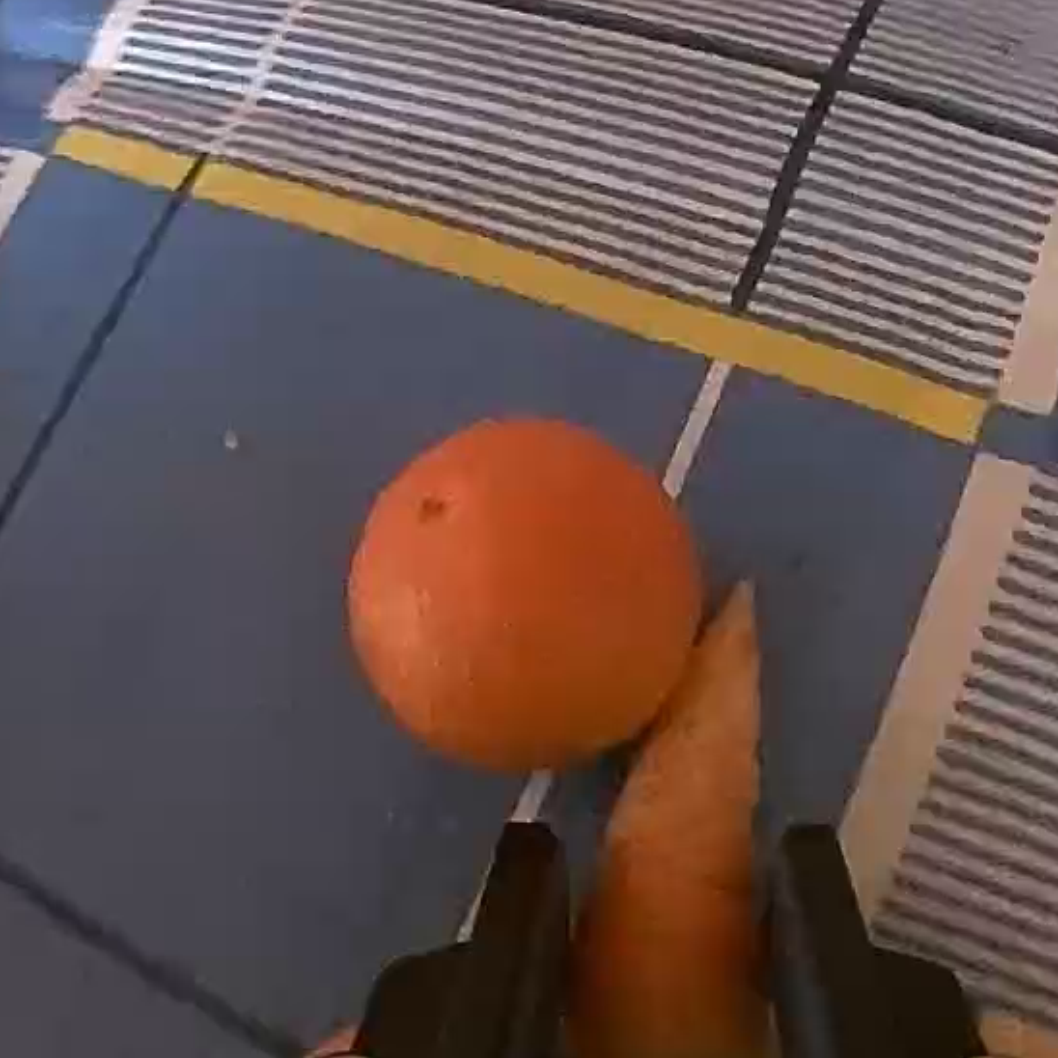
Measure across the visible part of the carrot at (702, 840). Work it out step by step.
True size ≈ 1.6 cm
Edge pixels: (599, 840), (759, 840)
Apparent size = 759 − 599 = 160 px
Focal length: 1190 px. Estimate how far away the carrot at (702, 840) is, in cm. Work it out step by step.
Distance = focal length × true size ÷ apparent size = 1190 × 1.6 ÷ 160 = 11.9 cm
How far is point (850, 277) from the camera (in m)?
0.156
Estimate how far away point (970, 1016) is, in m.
0.087
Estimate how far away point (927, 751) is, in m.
0.135
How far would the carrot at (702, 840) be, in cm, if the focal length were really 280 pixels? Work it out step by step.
Distance = focal length × true size ÷ apparent size = 280 × 1.6 ÷ 160 = 2.8 cm
